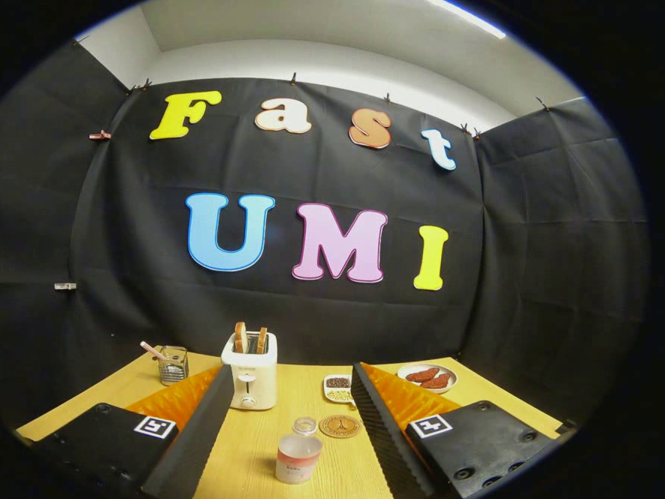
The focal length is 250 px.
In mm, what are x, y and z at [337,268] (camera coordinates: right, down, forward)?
(19, 76, 863)

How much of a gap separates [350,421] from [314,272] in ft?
1.819

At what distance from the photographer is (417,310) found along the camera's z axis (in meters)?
0.967

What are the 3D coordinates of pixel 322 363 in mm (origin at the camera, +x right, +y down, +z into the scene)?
(-25, 480, 821)

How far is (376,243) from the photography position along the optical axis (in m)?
0.922

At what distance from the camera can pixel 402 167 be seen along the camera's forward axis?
1.019m

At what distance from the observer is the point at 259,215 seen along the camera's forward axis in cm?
79.9

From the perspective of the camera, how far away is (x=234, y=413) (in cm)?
38.1

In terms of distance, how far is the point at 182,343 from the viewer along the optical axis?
0.674 metres

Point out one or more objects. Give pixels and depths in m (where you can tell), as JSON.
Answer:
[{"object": "round wooden coaster", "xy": [340, 426], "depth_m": 0.377}, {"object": "plate", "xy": [428, 377], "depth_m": 0.627}, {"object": "clear glass cup", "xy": [172, 364]}, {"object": "small clear bottle", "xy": [299, 450]}, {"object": "wooden table", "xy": [261, 468]}, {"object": "white toaster", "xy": [250, 373], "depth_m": 0.406}]

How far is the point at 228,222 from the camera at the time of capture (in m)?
0.764

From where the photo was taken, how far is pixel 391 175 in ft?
3.261

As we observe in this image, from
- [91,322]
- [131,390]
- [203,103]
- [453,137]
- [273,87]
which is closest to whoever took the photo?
[131,390]

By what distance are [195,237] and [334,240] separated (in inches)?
18.76

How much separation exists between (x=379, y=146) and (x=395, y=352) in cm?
102.1

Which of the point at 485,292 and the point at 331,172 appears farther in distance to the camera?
the point at 485,292

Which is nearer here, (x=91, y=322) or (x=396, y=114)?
(x=91, y=322)

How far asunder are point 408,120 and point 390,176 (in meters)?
0.472
